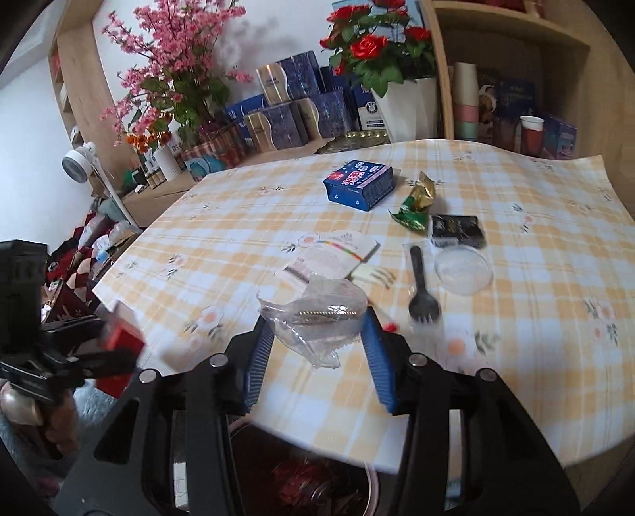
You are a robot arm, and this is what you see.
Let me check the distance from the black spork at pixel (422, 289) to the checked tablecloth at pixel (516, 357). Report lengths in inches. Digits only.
4.7
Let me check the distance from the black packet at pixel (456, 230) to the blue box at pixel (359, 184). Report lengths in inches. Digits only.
6.0
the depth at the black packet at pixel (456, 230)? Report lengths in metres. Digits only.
0.253
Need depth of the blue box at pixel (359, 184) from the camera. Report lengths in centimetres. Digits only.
34.1
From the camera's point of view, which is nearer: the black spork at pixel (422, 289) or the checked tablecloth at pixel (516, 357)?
checked tablecloth
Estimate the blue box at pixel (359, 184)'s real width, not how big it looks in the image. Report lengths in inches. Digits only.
4.4
